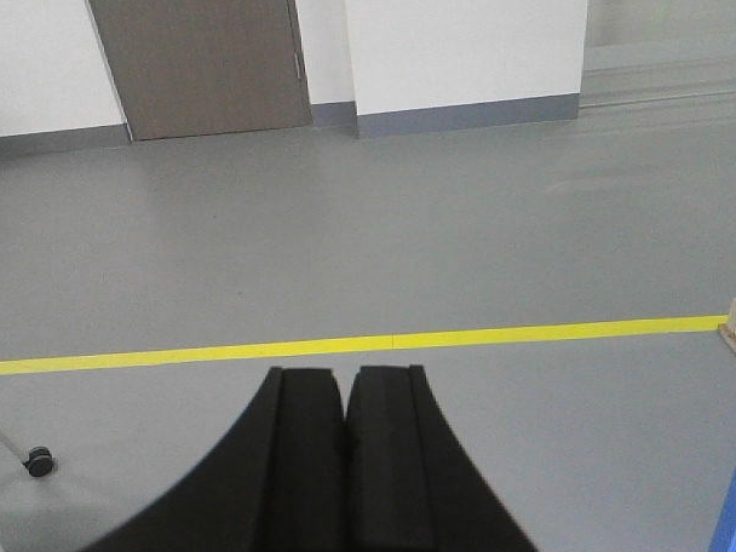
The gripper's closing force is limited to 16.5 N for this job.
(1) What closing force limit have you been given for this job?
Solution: My closing force is limited to 16.5 N.
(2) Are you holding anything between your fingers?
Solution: No, nothing.
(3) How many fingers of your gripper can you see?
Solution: Two.
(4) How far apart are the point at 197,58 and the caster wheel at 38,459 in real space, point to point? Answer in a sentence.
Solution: The segment joining the point at 197,58 and the caster wheel at 38,459 has a length of 208 cm.
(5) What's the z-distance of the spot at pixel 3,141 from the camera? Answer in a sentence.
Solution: Relative to the camera, the spot at pixel 3,141 sits at a depth of 299 cm.
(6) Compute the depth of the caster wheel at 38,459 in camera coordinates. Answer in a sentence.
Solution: Looking through the camera, the caster wheel at 38,459 is about 124 cm away.
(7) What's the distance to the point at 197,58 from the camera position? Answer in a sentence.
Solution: The photo places the point at 197,58 at a depth of 277 cm.
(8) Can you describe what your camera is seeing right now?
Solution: I see a mostly empty indoor space with a smooth grey floor, and my dark gripper fingers are at the bottom of the view. A yellow stripe runs across the floor, and white walls with a grey base strip and a closed brown door are in the background. Parts of other objects show at the edges, including a small black wheel on the left and something blue at the lower right.
